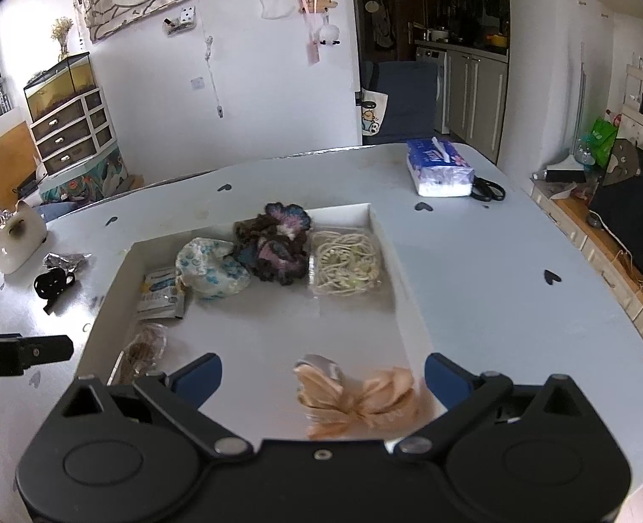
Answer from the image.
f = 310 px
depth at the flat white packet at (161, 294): 34.8 cm
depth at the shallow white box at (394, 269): 30.2 cm
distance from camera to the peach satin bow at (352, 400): 21.3 cm
